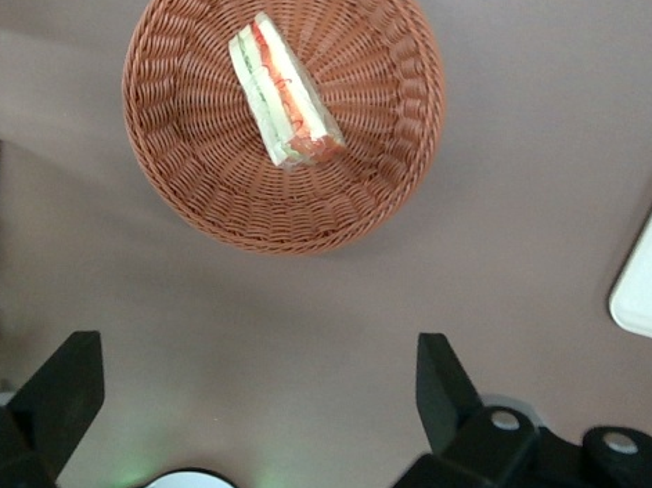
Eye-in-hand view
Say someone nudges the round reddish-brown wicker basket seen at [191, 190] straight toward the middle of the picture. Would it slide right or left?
right
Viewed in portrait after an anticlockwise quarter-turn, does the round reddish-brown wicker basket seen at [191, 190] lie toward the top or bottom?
bottom
